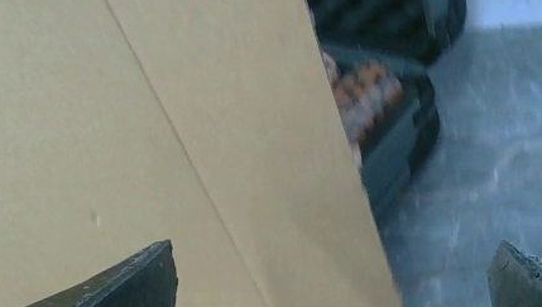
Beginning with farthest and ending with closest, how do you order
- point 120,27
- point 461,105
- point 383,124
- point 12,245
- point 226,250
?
point 461,105
point 383,124
point 12,245
point 226,250
point 120,27

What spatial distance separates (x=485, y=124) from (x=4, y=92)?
28.9 centimetres

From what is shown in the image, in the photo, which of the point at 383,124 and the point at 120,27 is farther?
the point at 383,124

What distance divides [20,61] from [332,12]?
247mm

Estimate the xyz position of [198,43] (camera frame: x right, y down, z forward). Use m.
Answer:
(-0.021, -0.033, 0.171)

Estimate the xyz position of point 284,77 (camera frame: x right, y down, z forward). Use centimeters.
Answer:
(0.5, -2.3, 16.7)

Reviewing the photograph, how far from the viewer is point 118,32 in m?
0.18

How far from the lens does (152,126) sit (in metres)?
0.20

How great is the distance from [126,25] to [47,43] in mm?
32

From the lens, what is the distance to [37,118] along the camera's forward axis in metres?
0.21

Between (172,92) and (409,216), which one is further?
(409,216)

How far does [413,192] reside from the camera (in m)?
0.35

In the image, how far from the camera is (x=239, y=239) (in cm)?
21.6

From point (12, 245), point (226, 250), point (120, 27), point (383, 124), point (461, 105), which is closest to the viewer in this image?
point (120, 27)

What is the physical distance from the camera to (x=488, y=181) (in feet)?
1.08

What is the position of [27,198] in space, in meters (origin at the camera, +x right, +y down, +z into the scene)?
(-0.100, 0.019, 0.238)

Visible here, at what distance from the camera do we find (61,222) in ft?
0.79

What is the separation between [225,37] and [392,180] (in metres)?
0.19

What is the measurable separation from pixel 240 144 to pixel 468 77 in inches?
10.87

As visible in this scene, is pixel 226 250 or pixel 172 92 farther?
pixel 226 250

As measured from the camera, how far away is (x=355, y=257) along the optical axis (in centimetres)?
20.1

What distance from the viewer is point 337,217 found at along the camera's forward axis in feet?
0.63

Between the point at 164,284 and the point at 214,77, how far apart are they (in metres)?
0.07
